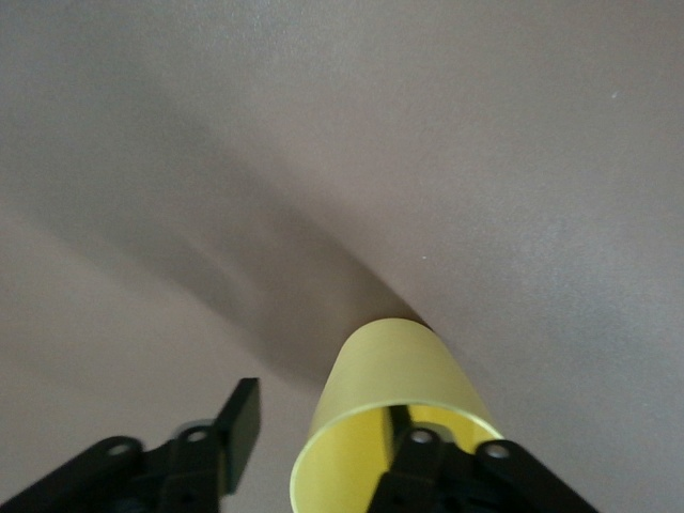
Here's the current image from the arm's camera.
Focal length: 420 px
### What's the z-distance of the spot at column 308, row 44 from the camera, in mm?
About 173 millimetres

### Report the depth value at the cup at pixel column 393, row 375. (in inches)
About 5.8 inches

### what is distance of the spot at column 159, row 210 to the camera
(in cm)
About 19.8 centimetres

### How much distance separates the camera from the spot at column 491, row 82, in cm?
About 17.3 centimetres

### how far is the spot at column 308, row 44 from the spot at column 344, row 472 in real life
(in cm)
About 18.0 centimetres

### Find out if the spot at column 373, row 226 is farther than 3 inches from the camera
Yep

